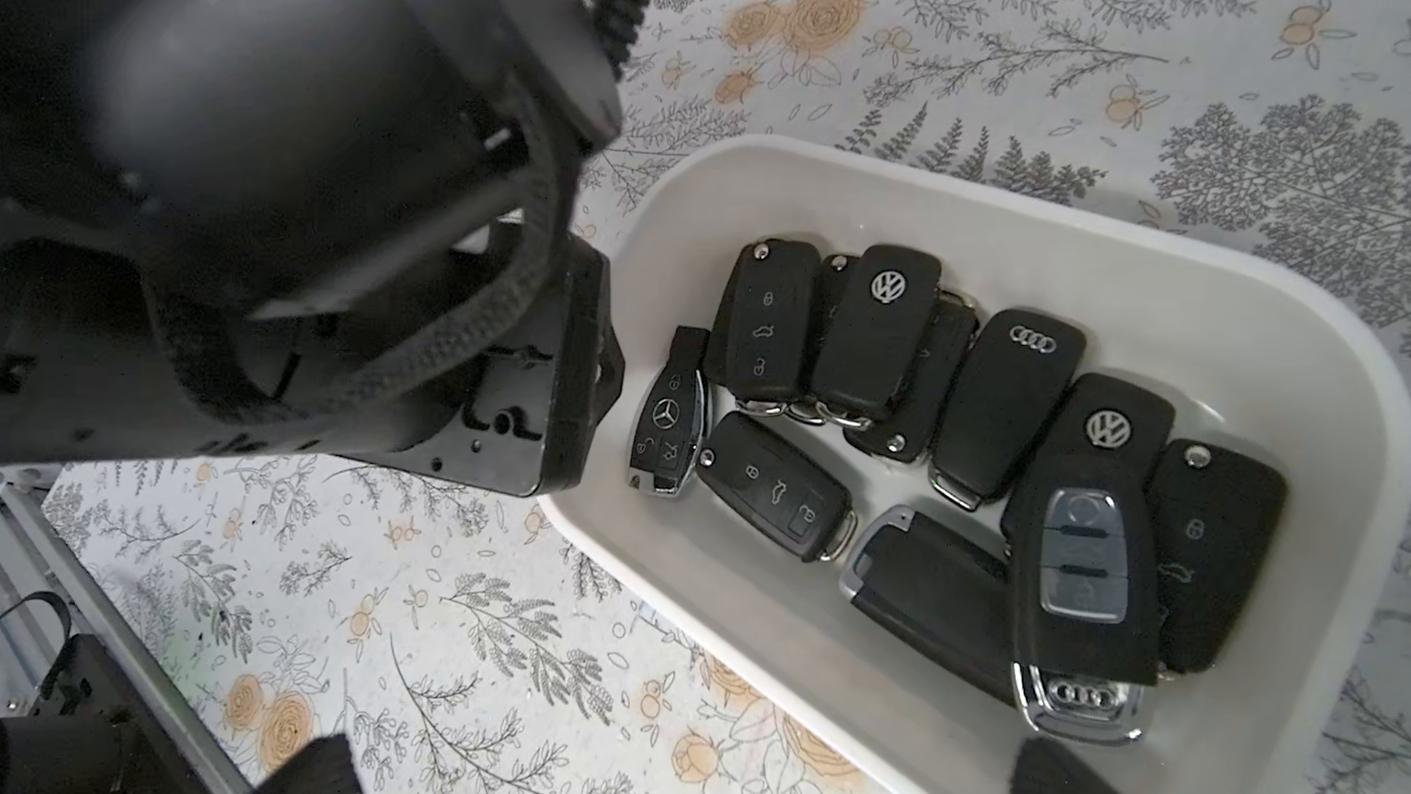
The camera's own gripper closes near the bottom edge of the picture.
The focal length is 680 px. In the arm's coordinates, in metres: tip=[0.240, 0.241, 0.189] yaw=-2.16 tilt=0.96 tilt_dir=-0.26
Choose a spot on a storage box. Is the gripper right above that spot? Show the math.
Storage box: at (1190, 287)
Going straight down, the gripper lands at: (852, 751)
Offset right in the image ≈ 0.108 m
Offset up in the image ≈ 0.116 m
Image right, in the arm's axes = (cos(yaw), sin(yaw)) = (cos(-2.16), sin(-2.16)) = (-0.556, -0.831)
Image up, in the arm's axes = (-sin(yaw), cos(yaw)) = (0.831, -0.556)
Move = offset right × image right + offset up × image up = 0.108 × (-0.556, -0.831) + 0.116 × (0.831, -0.556) = (0.036, -0.154) m
Target = tip + move = (0.240, 0.241) + (0.036, -0.154) = (0.276, 0.087) m
Length of the move = √(0.036² + (-0.154)²) = 0.158 m
Lined up (within 0.02 m)? 0.158 ≥ 0.02, so no
